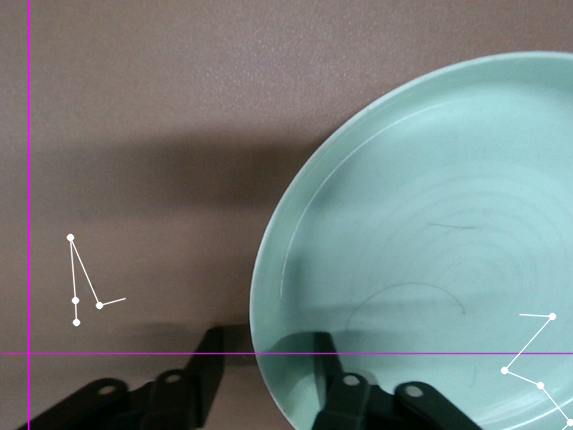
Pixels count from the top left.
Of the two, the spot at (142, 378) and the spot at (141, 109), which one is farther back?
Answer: spot at (142, 378)
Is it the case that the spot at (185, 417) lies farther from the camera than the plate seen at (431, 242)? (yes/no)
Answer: no
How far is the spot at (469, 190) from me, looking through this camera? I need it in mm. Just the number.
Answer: 134
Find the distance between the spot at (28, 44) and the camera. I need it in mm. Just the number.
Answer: 115
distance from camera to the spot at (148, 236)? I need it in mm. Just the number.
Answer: 137
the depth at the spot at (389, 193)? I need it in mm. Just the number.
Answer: 135
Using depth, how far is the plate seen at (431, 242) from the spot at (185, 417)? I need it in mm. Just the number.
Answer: 108
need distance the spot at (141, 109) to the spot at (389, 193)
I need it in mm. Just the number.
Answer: 96
